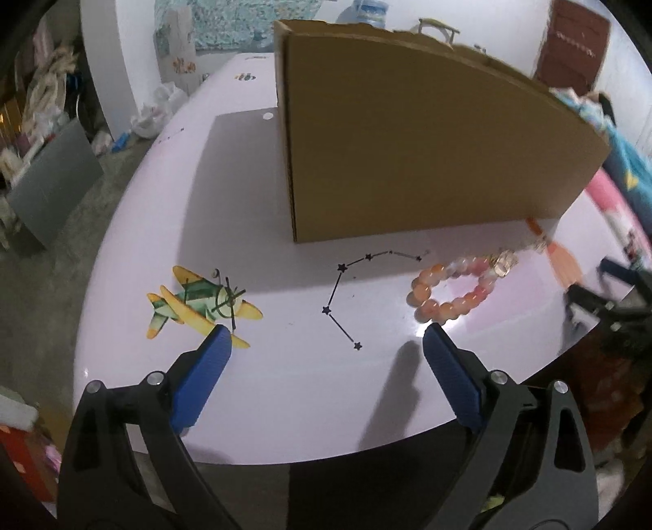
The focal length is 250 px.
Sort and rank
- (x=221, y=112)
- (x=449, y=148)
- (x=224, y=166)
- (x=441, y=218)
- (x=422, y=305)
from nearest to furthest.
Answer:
(x=449, y=148), (x=422, y=305), (x=441, y=218), (x=224, y=166), (x=221, y=112)

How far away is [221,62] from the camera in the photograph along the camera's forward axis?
1.306 meters

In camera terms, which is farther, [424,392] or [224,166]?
[224,166]

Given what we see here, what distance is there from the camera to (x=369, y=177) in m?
0.112

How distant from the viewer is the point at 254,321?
12.1cm

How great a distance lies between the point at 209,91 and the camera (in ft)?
0.978

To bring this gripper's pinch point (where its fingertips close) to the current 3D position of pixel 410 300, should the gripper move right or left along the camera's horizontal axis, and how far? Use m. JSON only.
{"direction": "right", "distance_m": 0.046}

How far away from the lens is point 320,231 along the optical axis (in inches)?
5.57

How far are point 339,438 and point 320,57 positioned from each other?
151 mm

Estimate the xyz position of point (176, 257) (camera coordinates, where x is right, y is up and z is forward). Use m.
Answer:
(-0.096, 0.001, 0.137)

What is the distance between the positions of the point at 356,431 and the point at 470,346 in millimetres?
78

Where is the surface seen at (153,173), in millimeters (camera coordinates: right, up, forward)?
(-163, 80, 182)

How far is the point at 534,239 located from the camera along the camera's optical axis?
168 mm

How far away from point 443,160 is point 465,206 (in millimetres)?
53

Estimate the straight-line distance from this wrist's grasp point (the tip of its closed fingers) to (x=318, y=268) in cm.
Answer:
3.2

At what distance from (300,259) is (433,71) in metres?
0.117

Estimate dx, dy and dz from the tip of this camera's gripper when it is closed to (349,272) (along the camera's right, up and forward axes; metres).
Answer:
(0.012, 0.028, 0.010)

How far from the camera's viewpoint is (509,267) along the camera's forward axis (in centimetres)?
15.0

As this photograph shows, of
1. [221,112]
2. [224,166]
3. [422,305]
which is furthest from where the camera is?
[221,112]

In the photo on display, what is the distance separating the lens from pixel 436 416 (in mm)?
100

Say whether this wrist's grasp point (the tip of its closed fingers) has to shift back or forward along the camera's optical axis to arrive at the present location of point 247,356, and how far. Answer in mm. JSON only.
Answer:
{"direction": "back", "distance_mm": 19}

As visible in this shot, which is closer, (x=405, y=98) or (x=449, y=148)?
(x=405, y=98)

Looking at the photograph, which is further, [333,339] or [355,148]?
[333,339]

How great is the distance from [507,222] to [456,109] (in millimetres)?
142

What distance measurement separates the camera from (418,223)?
15.2 centimetres

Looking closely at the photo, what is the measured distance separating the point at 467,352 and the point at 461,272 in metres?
0.077

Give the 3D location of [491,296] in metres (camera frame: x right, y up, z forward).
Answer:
(0.107, -0.024, 0.137)
